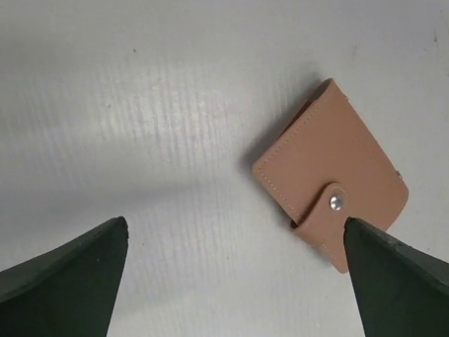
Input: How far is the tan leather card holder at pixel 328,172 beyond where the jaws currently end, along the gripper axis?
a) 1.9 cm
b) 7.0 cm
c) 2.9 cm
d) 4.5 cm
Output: b)
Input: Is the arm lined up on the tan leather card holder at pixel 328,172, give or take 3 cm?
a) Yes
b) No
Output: b)
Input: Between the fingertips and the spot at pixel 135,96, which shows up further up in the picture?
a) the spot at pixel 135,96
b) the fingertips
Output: a)
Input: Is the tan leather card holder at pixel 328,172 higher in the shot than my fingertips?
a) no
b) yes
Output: b)
